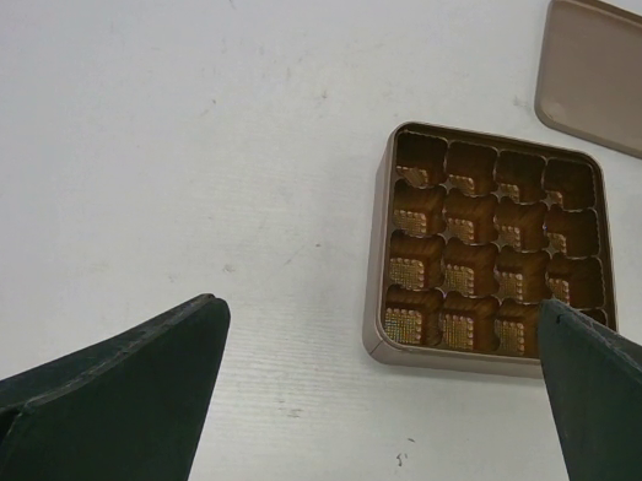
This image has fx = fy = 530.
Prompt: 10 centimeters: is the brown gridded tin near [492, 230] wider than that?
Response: yes

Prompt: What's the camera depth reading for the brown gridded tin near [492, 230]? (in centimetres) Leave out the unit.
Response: 44.8

